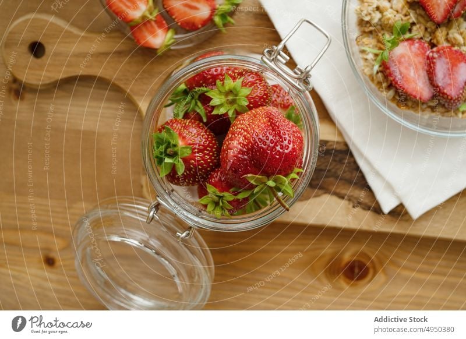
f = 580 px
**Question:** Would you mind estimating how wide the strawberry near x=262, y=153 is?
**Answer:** 0.045 metres.

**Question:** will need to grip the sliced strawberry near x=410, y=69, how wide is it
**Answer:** 0.023 metres.

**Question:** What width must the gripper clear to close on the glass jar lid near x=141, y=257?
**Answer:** 0.090 metres.

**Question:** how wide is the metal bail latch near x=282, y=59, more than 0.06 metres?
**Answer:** No.

